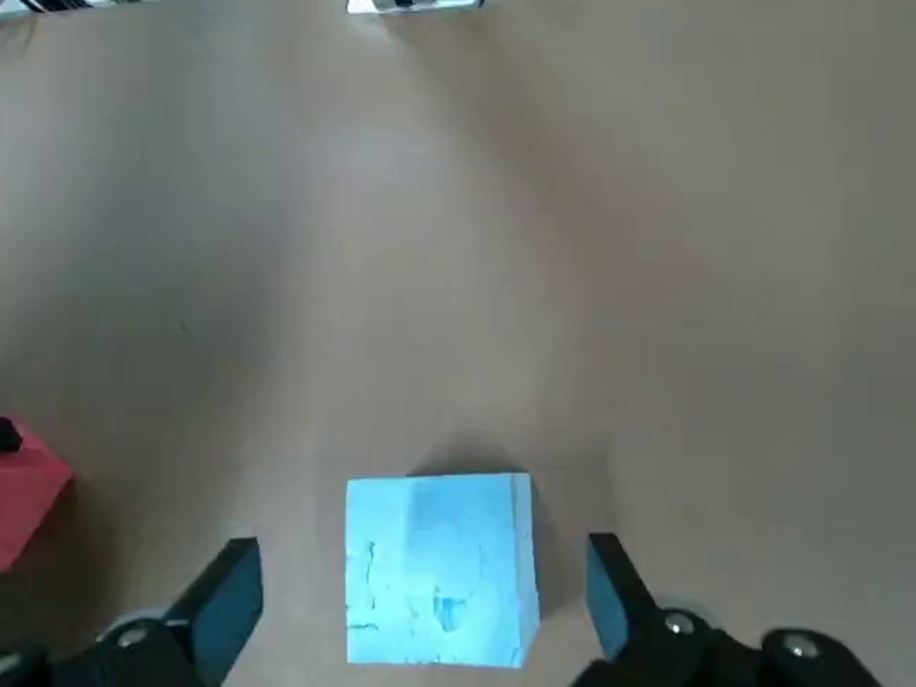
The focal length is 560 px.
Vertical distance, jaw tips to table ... 8.5 cm
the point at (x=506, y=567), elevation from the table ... 6.0 cm
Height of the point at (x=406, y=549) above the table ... 6.1 cm
